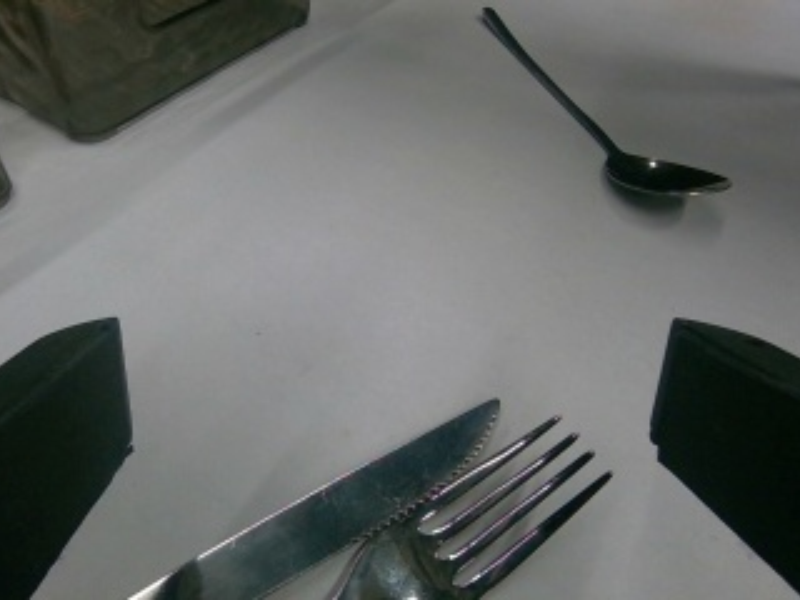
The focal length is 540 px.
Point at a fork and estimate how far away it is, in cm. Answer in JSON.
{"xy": [408, 566], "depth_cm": 12.2}
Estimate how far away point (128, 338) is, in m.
0.15
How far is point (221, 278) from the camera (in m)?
0.17
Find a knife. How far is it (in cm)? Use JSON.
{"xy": [371, 496], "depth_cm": 13.0}
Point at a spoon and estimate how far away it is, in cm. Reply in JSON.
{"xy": [651, 176], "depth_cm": 21.4}
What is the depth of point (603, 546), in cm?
13.2
